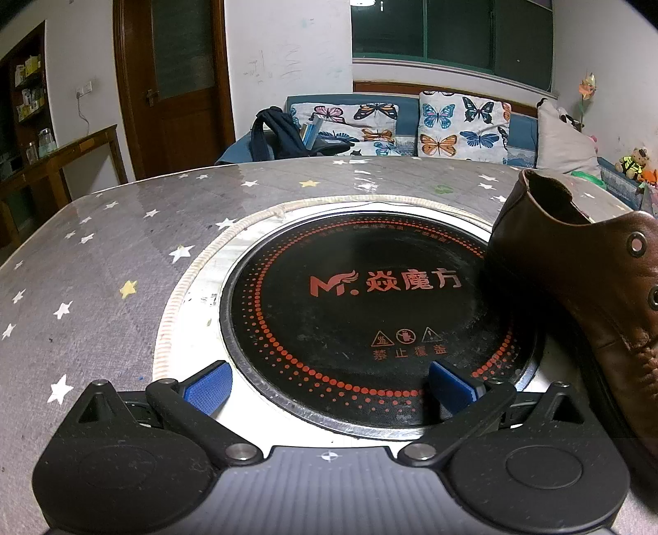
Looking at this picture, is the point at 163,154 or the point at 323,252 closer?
the point at 323,252

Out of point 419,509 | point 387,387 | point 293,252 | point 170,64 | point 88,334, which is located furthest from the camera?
point 170,64

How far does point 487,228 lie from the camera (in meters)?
0.275

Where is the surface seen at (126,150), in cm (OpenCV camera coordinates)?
(-148.8, -102.3, 168.4)

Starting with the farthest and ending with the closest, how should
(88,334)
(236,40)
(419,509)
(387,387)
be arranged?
(236,40)
(88,334)
(387,387)
(419,509)

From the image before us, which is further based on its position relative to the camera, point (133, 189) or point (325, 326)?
point (133, 189)

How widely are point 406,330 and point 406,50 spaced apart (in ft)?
8.700

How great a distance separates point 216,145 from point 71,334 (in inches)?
85.88

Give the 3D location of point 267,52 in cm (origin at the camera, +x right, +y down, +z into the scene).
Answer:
(-38.3, -143.9, 140.3)

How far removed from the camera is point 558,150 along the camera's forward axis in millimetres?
1425

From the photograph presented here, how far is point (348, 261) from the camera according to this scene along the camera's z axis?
0.237m

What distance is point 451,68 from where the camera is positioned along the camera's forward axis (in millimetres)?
1859

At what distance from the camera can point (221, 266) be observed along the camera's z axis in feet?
0.771

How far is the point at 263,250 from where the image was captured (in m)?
0.251

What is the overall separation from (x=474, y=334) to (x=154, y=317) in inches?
8.35

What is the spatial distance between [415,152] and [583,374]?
1701 mm

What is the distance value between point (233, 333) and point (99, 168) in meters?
2.489

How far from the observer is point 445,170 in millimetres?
411

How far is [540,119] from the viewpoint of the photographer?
144.2 cm

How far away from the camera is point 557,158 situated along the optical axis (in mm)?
1438

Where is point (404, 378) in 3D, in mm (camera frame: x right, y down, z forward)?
(39, 46, 153)

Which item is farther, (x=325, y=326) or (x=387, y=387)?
(x=325, y=326)

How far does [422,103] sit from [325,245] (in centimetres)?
167.1
